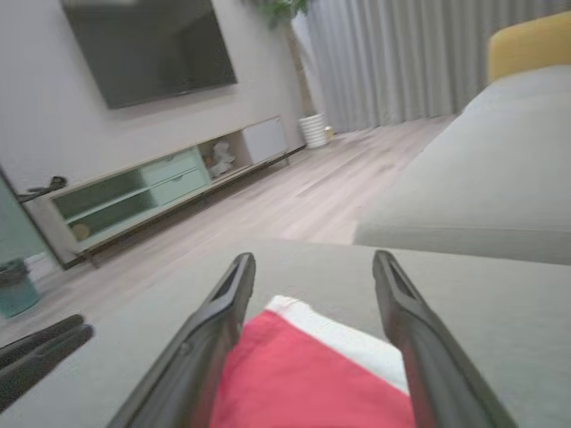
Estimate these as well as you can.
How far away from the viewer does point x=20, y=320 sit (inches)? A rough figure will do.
Seen from the camera, point x=20, y=320 lies at a depth of 60 in.
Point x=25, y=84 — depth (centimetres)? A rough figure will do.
Measured from the camera, point x=25, y=84 is 194 cm away.
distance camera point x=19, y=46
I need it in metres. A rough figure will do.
In this image, the depth of point x=19, y=46 is roughly 1.92 m.
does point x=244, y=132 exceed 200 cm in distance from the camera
yes
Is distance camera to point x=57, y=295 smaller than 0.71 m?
no
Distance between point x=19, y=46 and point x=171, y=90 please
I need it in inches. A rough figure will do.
distance from point x=19, y=46 to point x=171, y=90 is roughly 37 in
